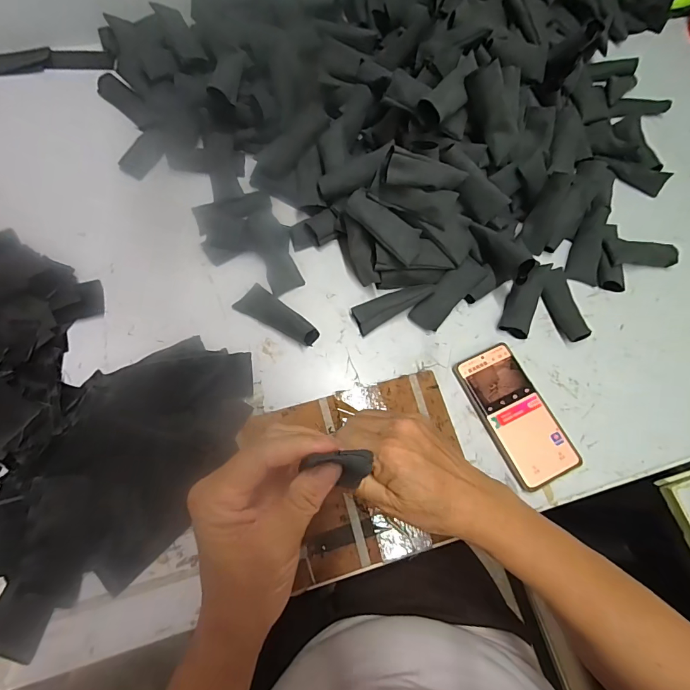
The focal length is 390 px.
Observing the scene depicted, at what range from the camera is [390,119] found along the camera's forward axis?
51.1 centimetres

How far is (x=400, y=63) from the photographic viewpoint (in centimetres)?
56.6

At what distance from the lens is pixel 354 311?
1.600 feet

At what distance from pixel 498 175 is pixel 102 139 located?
0.557 metres

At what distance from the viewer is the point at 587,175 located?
20.47 inches

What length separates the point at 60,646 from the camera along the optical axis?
36.7 cm

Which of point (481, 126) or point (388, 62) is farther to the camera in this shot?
point (388, 62)

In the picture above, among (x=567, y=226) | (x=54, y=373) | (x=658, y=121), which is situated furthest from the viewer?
(x=658, y=121)

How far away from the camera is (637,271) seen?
53.7 cm

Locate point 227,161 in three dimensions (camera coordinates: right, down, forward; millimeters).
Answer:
(-163, -254, 547)

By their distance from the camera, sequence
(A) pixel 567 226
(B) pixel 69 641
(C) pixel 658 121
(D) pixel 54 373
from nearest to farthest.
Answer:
1. (B) pixel 69 641
2. (D) pixel 54 373
3. (A) pixel 567 226
4. (C) pixel 658 121

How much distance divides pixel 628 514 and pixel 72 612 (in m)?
0.825

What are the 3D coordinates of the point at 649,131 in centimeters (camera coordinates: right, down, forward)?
(50.2, -35.2, 64.6)

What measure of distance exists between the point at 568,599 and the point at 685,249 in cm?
52.4

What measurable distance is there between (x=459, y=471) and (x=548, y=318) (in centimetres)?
32.7

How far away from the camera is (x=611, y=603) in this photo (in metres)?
0.251

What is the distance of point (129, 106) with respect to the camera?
1.931 feet

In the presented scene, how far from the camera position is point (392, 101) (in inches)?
18.05

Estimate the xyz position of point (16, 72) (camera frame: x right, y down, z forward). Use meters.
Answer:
(-0.519, -0.430, 0.627)

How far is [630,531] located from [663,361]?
37.8cm

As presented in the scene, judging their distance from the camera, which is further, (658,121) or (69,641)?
(658,121)

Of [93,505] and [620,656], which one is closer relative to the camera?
[620,656]

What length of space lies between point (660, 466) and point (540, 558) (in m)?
0.302
